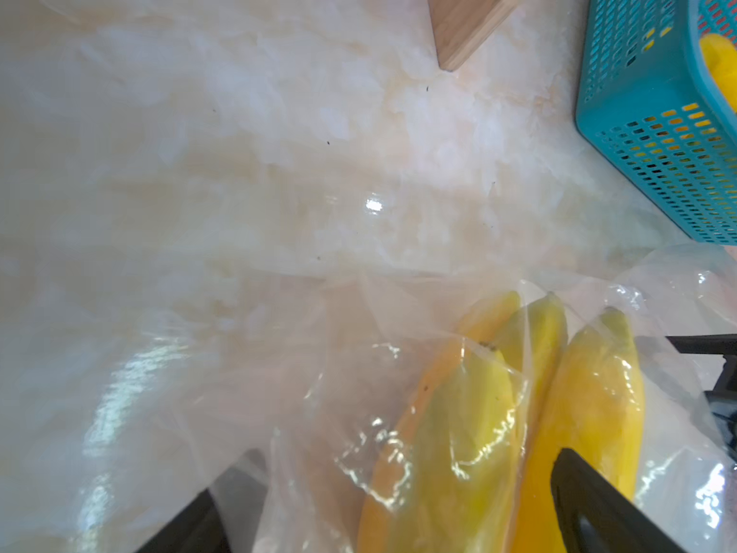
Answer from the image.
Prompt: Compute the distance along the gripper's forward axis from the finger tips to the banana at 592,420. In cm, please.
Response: 2.0 cm.

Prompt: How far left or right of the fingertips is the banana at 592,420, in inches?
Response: Right 2.6 in.

